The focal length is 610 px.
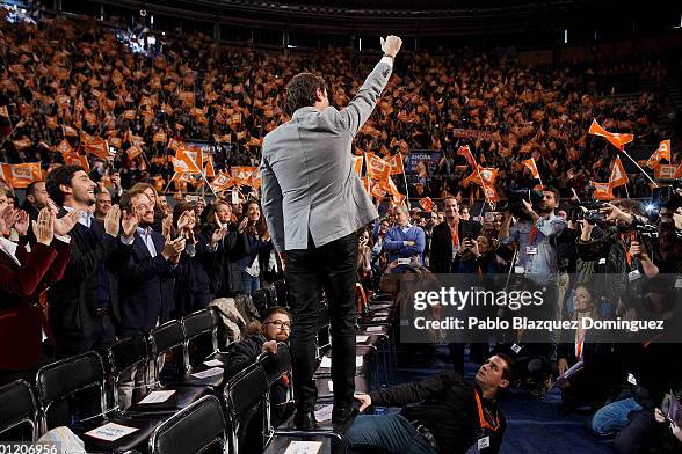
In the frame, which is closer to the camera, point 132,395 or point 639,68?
point 132,395

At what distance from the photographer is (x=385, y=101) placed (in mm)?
20216

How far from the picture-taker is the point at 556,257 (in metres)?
6.13

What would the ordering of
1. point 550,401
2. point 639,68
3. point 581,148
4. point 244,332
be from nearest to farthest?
point 244,332 < point 550,401 < point 581,148 < point 639,68

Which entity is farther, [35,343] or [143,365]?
[143,365]

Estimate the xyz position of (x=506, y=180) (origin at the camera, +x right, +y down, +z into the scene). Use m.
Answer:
(4.54, -1.29, 16.73)

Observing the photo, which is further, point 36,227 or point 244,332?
point 244,332

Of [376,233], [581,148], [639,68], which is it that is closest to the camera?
[376,233]

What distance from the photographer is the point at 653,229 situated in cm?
445

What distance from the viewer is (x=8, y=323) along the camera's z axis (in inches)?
115

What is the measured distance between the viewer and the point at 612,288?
567 cm

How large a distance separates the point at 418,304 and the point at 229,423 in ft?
17.8

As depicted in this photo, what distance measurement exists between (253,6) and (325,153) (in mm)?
21491

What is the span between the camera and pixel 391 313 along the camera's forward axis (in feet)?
22.8

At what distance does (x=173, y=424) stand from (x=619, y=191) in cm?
1547

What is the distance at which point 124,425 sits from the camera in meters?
3.14

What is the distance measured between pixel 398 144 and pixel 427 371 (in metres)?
11.5

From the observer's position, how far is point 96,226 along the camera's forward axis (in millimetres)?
4003

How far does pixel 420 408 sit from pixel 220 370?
147cm

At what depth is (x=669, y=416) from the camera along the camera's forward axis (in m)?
3.55

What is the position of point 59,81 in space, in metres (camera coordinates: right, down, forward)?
(-6.33, -3.27, 13.62)

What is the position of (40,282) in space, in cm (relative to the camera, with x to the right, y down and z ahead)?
(-150, 27, 301)

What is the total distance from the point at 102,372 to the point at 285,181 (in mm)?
1630
